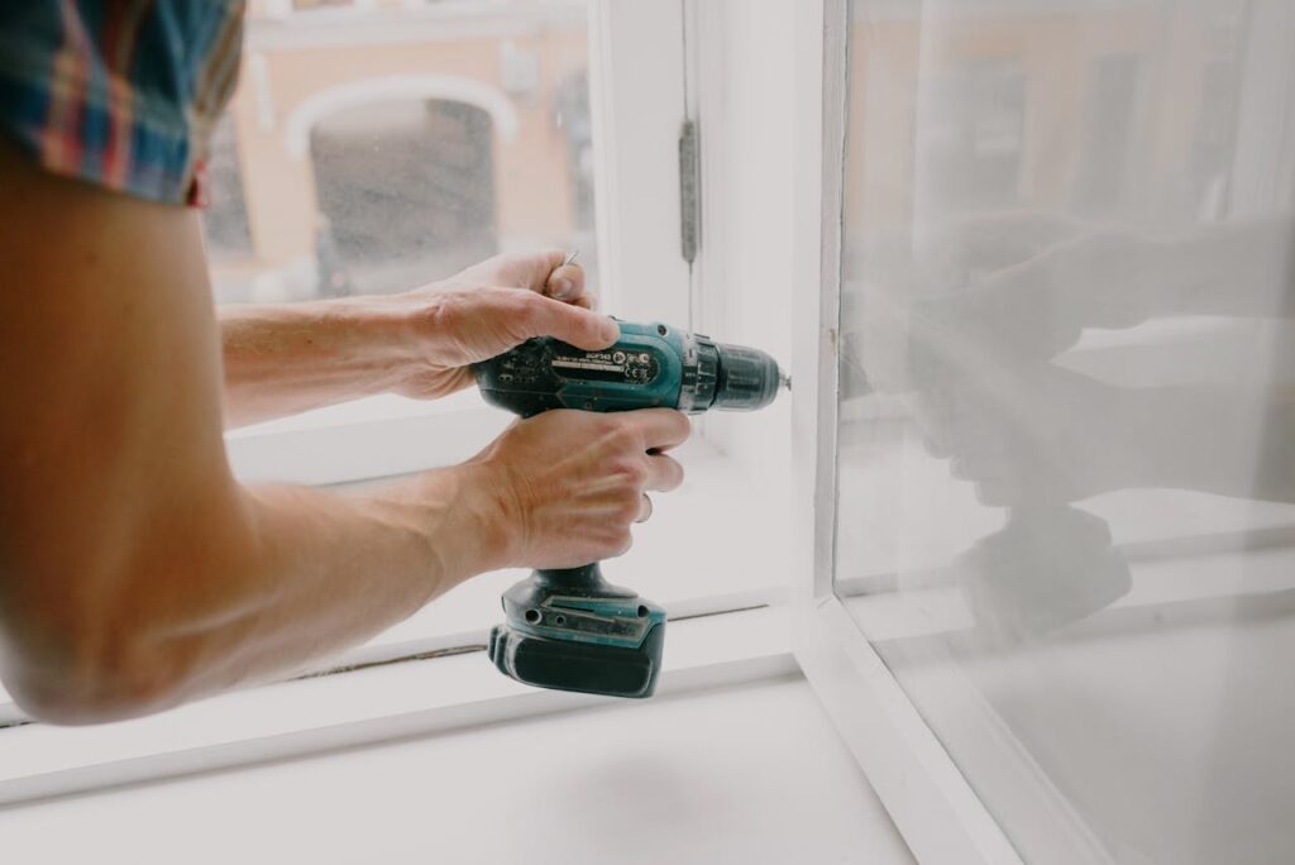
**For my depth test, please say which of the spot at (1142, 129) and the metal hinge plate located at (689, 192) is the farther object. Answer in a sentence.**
I'd go with the metal hinge plate located at (689, 192).

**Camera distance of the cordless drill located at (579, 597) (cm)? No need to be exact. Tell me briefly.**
Around 80 cm.

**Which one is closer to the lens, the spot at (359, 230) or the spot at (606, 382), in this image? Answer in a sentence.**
The spot at (606, 382) is in front.

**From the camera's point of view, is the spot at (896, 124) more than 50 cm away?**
yes

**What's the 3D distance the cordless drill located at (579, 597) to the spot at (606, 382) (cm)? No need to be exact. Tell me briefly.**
13 cm

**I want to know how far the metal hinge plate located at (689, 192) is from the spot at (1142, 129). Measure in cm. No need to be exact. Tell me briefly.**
55 cm

